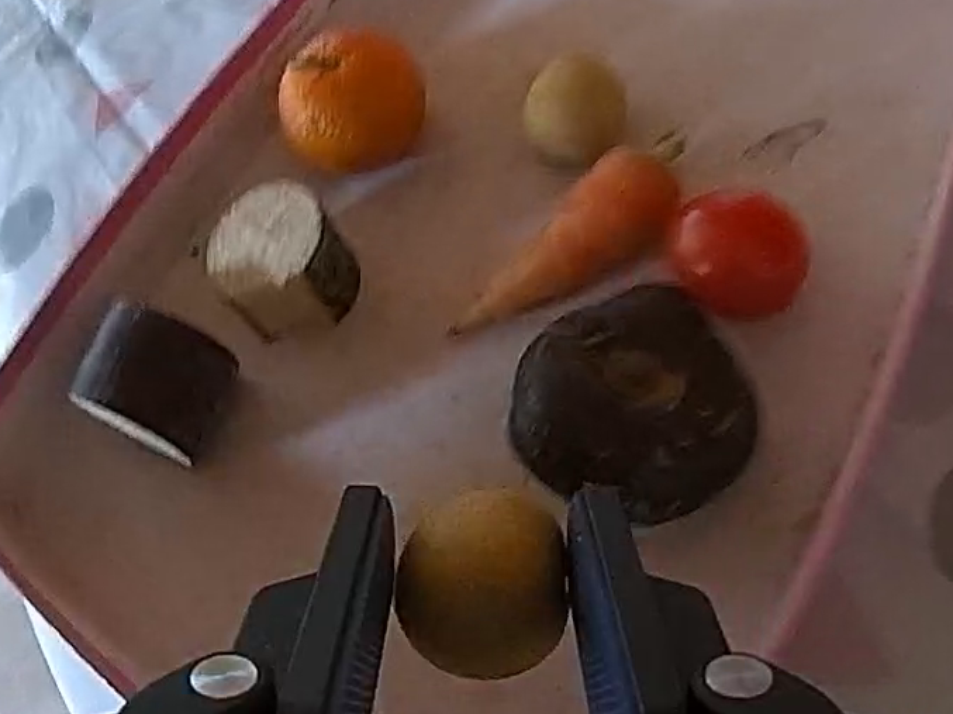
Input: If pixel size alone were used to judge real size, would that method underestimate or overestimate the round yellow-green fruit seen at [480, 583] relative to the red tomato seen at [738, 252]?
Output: overestimate
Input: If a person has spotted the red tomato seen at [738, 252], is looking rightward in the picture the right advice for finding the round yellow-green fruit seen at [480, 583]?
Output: no
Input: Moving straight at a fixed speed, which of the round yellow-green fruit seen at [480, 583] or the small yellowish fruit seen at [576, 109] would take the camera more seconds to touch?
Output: the small yellowish fruit
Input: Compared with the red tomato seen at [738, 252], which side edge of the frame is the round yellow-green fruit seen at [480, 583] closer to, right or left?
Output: left
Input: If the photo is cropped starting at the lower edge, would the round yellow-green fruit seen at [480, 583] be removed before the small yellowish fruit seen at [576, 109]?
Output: yes
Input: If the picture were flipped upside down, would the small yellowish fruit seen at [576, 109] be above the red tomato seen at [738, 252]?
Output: no
